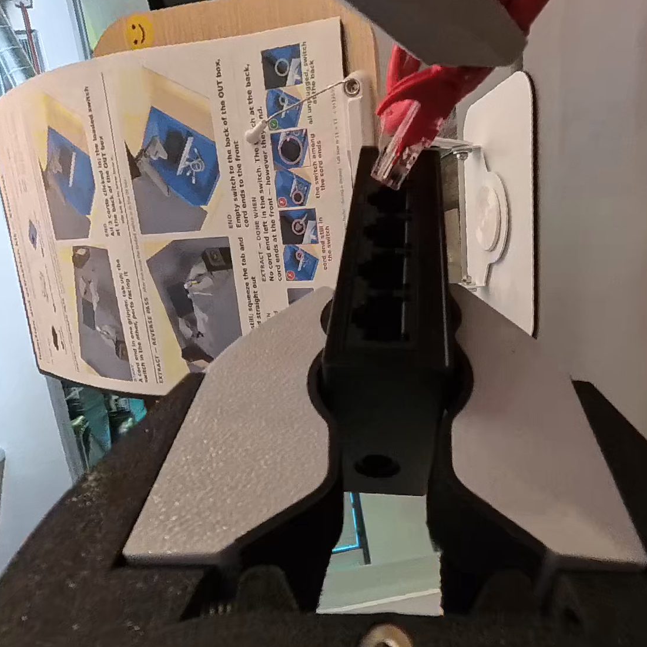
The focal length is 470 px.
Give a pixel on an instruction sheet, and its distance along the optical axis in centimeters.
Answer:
[170, 212], 41.4 centimeters

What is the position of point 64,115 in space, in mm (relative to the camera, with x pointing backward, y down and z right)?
(-438, -175, -211)

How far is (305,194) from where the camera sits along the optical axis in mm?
368

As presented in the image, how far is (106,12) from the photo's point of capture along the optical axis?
378.6 centimetres

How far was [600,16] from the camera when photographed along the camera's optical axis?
9.97 inches

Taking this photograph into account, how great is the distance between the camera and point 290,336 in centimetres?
10.7

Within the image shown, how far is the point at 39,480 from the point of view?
293.7cm

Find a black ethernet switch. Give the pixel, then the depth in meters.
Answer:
[389, 267], 0.106 meters

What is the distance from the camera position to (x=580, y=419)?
7.8 cm

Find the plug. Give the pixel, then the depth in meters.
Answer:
(395, 157), 0.120 meters

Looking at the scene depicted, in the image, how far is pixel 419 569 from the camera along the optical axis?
3.34 metres

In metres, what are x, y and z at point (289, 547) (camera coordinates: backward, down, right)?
(-0.070, 0.033, -0.004)

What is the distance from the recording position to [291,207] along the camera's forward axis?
1.234 feet
